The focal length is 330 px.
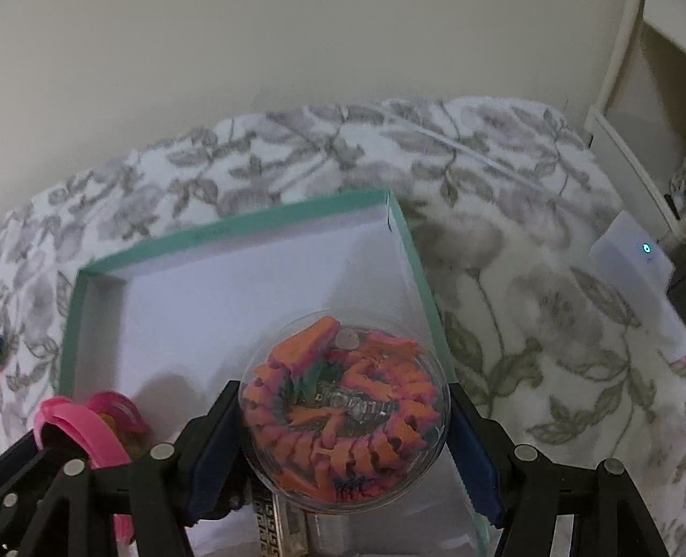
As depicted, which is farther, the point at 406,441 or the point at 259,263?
the point at 259,263

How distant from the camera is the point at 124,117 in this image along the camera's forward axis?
0.940 ft

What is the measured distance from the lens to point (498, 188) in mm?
228

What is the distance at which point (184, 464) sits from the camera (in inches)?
2.65

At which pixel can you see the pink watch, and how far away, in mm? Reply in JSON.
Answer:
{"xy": [78, 425], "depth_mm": 85}

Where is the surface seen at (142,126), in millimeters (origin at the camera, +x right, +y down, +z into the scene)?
(-230, -181, 301)

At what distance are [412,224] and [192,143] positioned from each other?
234 millimetres

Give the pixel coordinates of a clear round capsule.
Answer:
(344, 414)

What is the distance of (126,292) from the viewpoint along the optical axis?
8.08 inches

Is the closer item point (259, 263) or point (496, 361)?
point (496, 361)

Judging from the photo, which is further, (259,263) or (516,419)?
(259,263)

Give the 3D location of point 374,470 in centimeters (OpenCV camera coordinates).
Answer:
(0.9, 5.5, 8.3)

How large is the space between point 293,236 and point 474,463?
0.558 ft

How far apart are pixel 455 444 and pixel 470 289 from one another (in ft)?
0.38

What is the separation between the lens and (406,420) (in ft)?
0.29

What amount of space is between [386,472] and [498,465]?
1.32 inches

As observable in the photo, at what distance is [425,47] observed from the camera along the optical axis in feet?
0.87

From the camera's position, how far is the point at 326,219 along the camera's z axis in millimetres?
205

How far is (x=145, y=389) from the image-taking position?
170 mm
